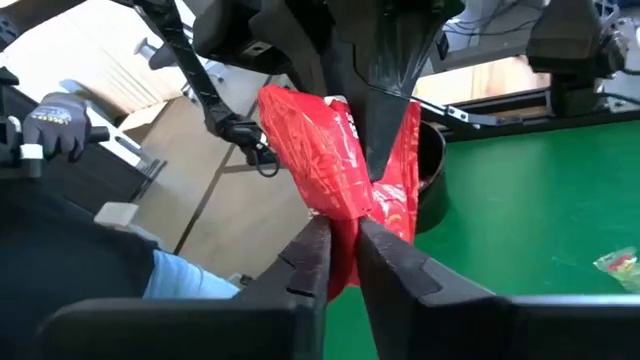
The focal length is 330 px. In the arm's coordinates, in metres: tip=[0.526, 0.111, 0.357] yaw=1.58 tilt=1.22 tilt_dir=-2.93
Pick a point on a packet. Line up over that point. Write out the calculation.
Packet: at (330, 159)
Where the gripper would land: (348, 233)
Gap right in the image ≈ 0.006 m, after correcting for the viewing angle (in raw pixels, the point is left of the landing spot)
Gap up in the image ≈ 0.009 m
Image right, in the arm's axes = (cos(yaw), sin(yaw)) = (cos(1.58), sin(1.58)) = (-0.009, 1.000)
Image up, in the arm's axes = (-sin(yaw), cos(yaw)) = (-1.000, -0.009)
Move = gap right × image right + gap up × image up = 0.006 × (-0.009, 1.000) + 0.009 × (-1.000, -0.009) = (-0.009, 0.006) m
New position = tip + move = (0.526, 0.111) + (-0.009, 0.006) = (0.517, 0.117) m
Distance to move = √((-0.009)² + 0.006²) = 0.011 m
Already lined up (within 0.02 m)? 0.011 < 0.02, so yes
